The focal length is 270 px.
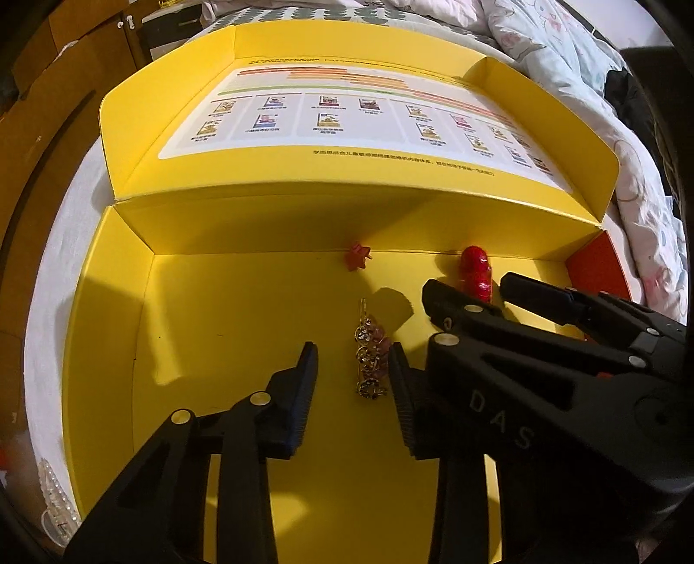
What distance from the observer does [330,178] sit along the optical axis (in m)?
0.108

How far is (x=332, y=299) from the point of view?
14.1 centimetres

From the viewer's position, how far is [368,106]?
0.487 feet

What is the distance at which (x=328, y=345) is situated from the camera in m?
0.131

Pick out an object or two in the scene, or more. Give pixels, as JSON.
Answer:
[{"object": "yellow box", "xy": [104, 304]}, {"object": "gold charm chain", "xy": [369, 360]}]

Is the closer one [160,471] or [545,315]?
[160,471]

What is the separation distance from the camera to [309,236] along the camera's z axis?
14.0 cm

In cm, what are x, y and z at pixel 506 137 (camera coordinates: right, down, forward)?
(12.4, -11.5, 16.2)

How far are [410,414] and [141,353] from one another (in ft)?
0.474

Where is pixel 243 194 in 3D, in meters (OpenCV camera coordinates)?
(-0.047, -0.040, 0.109)

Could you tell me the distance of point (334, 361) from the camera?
0.419ft

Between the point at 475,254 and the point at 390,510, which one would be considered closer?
the point at 390,510

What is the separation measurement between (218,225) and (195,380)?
0.082m

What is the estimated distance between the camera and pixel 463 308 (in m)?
0.090

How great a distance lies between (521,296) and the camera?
0.133 meters

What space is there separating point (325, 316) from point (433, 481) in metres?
0.105

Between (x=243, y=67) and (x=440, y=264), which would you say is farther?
(x=243, y=67)

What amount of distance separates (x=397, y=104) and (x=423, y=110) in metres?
0.019
